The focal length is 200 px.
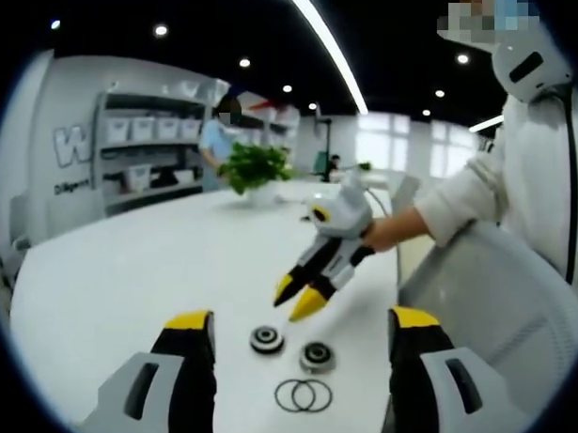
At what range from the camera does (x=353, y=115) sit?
4.456 m

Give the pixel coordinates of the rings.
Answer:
(304, 395)

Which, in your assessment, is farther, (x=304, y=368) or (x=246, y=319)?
(x=246, y=319)

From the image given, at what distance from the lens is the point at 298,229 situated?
26.12 inches

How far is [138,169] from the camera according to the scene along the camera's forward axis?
1730 millimetres

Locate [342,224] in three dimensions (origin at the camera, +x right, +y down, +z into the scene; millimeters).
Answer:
(67, 11, 243)

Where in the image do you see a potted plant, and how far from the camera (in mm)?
(257, 166), 855 mm

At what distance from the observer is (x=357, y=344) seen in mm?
221

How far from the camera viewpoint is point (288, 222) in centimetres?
74.1

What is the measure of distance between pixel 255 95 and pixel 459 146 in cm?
495.9

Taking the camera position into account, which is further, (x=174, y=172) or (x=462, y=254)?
(x=174, y=172)

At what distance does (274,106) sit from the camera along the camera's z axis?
375.7 centimetres

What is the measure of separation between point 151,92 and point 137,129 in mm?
435

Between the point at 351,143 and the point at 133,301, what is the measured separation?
5109mm

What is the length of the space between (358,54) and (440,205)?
3.420 metres

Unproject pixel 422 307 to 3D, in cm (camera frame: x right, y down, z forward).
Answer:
(22.9, 15.7, 26.1)

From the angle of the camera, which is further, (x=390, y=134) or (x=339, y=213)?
(x=390, y=134)

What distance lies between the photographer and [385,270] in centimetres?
40.5

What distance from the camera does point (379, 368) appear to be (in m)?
0.175
